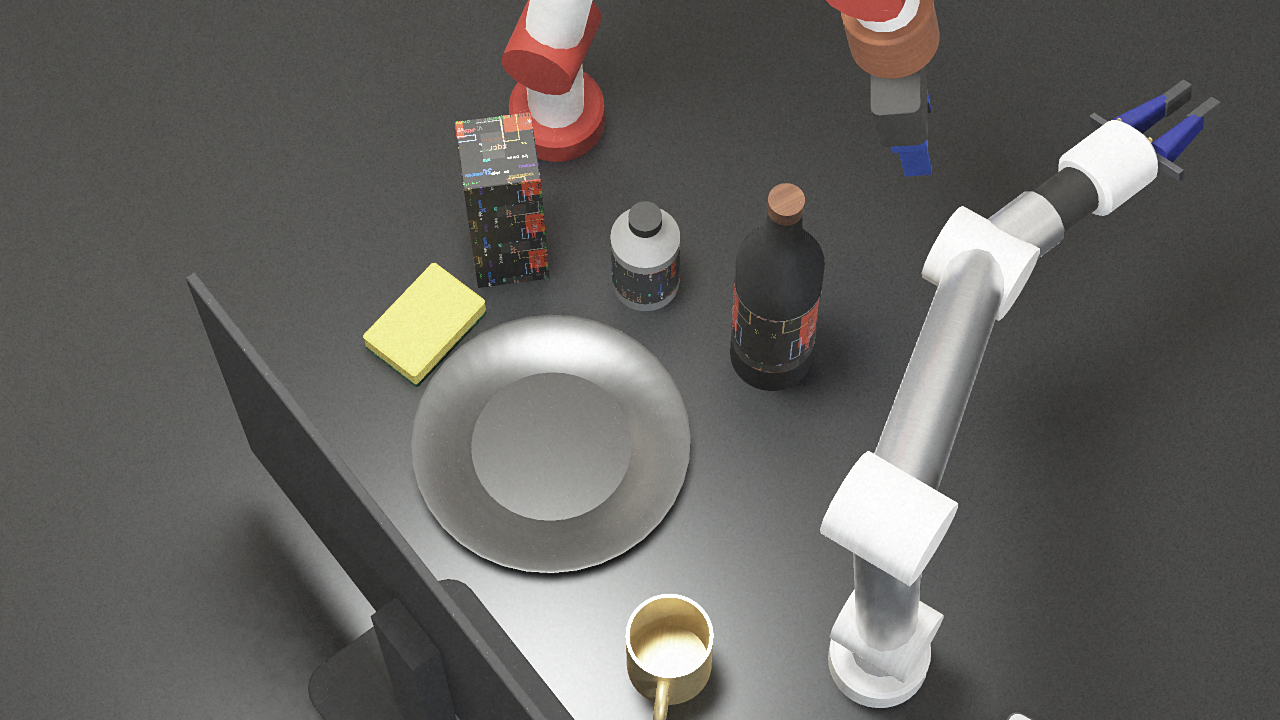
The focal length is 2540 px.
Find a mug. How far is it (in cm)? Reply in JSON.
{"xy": [669, 650], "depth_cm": 221.6}
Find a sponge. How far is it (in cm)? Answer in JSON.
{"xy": [425, 324], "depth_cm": 232.2}
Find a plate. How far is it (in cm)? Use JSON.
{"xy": [550, 443], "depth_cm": 229.7}
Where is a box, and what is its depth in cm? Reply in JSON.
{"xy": [503, 199], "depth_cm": 221.6}
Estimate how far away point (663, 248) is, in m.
2.270
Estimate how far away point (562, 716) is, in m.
2.186
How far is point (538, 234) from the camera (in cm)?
228.5
